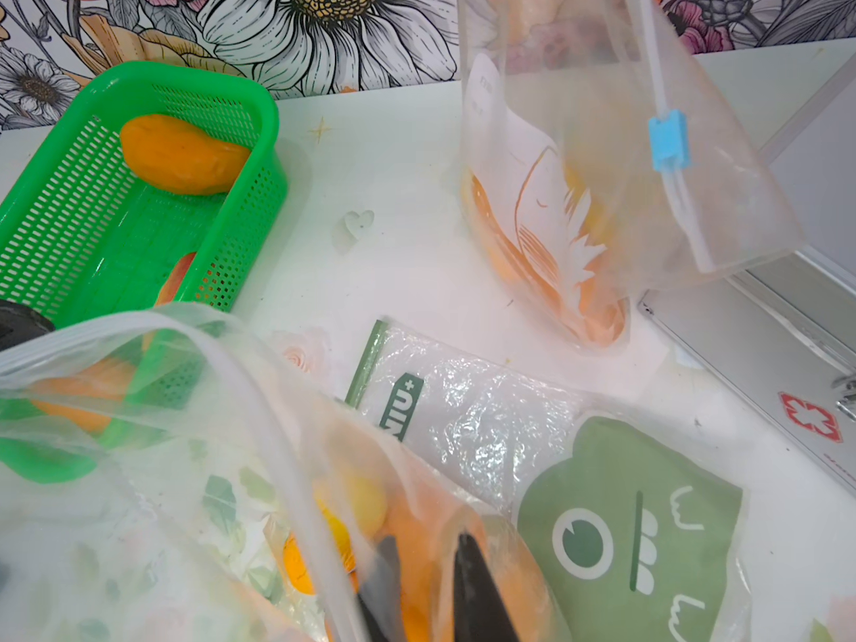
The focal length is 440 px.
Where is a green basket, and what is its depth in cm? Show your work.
Pixel: (79, 249)
Opposite edges: (39, 149), (254, 261)
Size in the image = √((254 − 39)² + (261 − 149)²) = 242 px
Actual size ≈ 25.2 cm
Distance from the camera = focal length × actual size / size in the image = 440 × 25.2 / 242 = 45.8 cm
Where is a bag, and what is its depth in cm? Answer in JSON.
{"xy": [562, 123], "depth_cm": 22.9}
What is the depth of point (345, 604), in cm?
7.0
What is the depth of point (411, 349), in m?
0.41
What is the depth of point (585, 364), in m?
0.38
